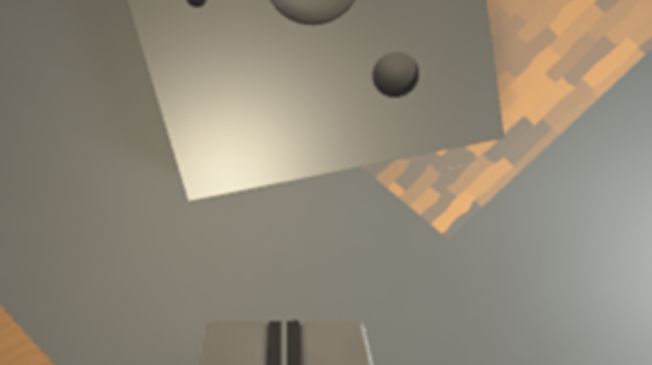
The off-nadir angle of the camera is 21°.
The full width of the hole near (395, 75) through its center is 0.026 m.
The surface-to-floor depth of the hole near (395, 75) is 0.019 m.
